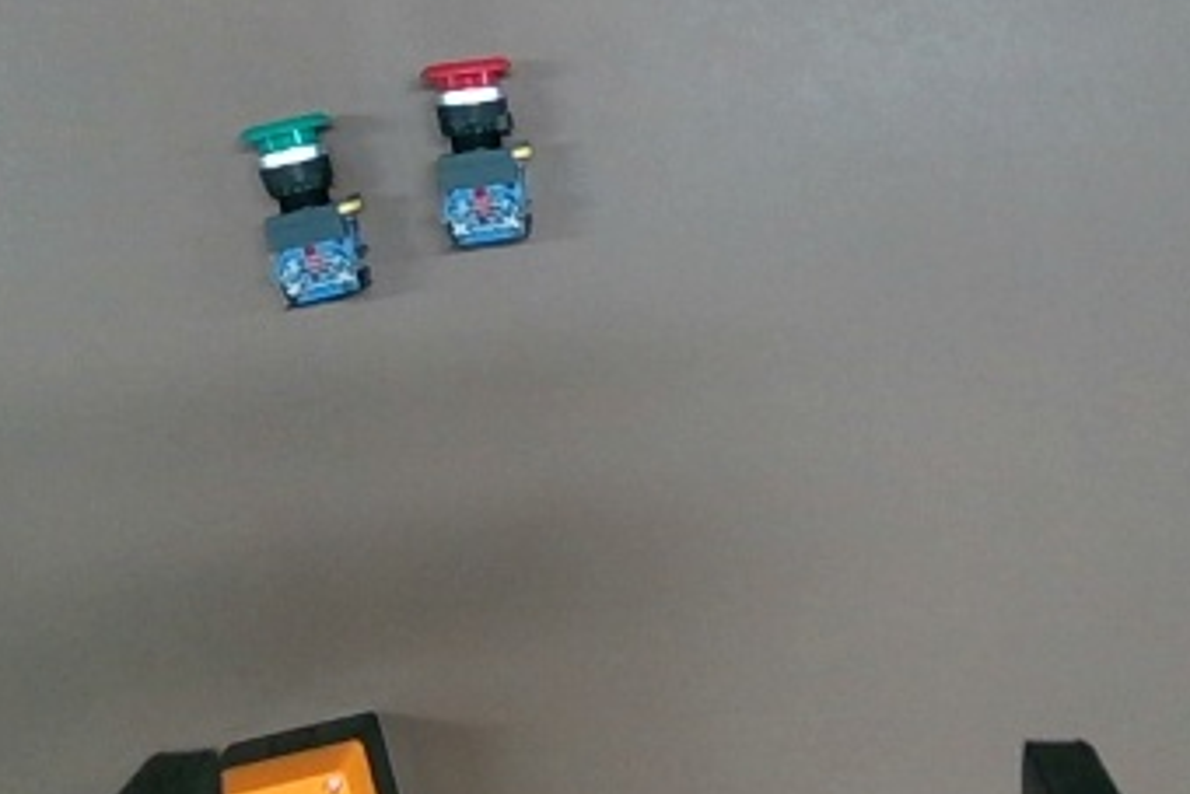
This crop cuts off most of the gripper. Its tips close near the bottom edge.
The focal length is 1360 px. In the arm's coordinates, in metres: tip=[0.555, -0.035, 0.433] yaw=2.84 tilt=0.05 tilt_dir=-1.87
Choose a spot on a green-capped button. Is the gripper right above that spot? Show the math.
Green-capped button: pixel (302, 211)
Where the gripper would land: (682, 343)
Error right in the image ≈ -0.159 m
Error up in the image ≈ 0.063 m
Image right, in the arm's axes = (cos(yaw), sin(yaw)) = (cos(2.84), sin(2.84)) = (-0.955, 0.297)
Image up, in the arm's axes = (-sin(yaw), cos(yaw)) = (-0.297, -0.955)
Move = error right × image right + error up × image up = -0.159 × (-0.955, 0.297) + 0.063 × (-0.297, -0.955) = (0.133, -0.107) m
Target = tip + move = (0.555, -0.035) + (0.133, -0.107) = (0.688, -0.142) m
Distance to move = √(0.133² + (-0.107)²) = 0.171 m
Lined up (within 0.02 m)? 0.171 ≥ 0.02, so no
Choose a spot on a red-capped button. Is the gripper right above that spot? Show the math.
Red-capped button: pixel (481, 152)
Where the gripper would land: (682, 343)
Error right in the image ≈ -0.083 m
Error up in the image ≈ 0.086 m
Image right, in the arm's axes = (cos(yaw), sin(yaw)) = (cos(2.84), sin(2.84)) = (-0.955, 0.297)
Image up, in the arm's axes = (-sin(yaw), cos(yaw)) = (-0.297, -0.955)
Move = error right × image right + error up × image up = -0.083 × (-0.955, 0.297) + 0.086 × (-0.297, -0.955) = (0.054, -0.107) m
Target = tip + move = (0.555, -0.035) + (0.054, -0.107) = (0.609, -0.142) m
Distance to move = √(0.054² + (-0.107)²) = 0.120 m
Lined up (within 0.02 m)? 0.120 ≥ 0.02, so no
